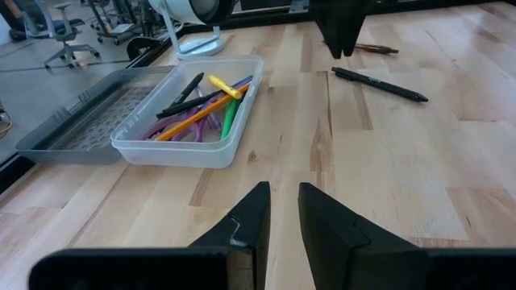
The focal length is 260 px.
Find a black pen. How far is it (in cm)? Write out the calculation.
Pixel: (344, 73)
Opposite edges: (332, 70), (427, 100)
Apparent size = √((427 − 332)² + (100 − 70)²) = 100 px
True size ≈ 13.6 cm
Distance = focal length × true size / apparent size = 260 × 13.6 / 100 = 35.4 cm
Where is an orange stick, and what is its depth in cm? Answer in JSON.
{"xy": [214, 105], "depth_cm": 31.9}
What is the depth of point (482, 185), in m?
0.21
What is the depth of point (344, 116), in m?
0.31
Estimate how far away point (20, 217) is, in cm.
25.7
